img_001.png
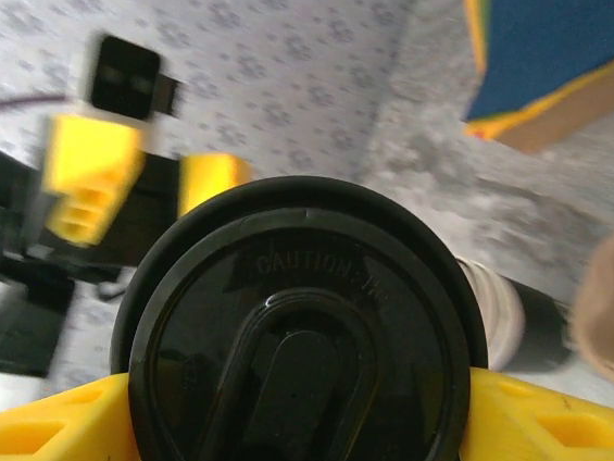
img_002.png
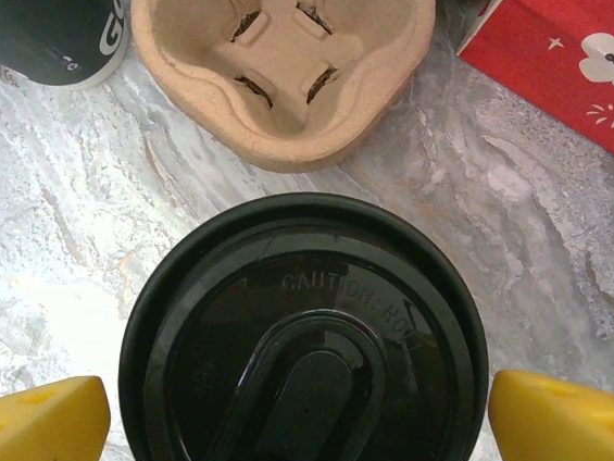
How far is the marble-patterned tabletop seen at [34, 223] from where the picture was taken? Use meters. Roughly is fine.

0.22 m

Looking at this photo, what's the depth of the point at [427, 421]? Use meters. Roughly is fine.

0.10 m

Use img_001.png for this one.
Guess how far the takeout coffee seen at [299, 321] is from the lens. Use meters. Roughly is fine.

0.09 m

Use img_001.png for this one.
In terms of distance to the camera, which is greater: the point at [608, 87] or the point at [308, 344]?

The point at [608, 87]

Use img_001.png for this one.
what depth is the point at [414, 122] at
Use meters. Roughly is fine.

0.64 m

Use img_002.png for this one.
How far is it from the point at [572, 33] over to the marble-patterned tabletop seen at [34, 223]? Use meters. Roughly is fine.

0.27 m

